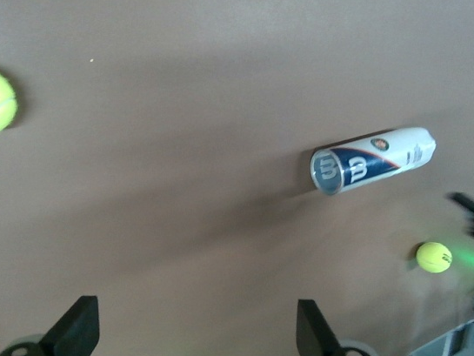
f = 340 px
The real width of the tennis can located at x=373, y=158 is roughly 7.5 cm.
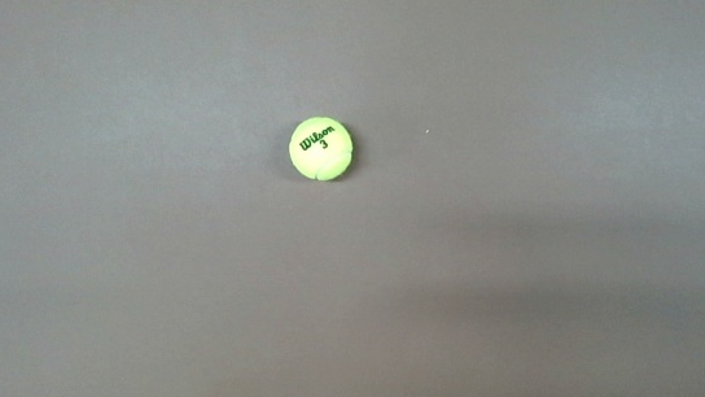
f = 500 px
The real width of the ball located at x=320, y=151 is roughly 7.0 cm.
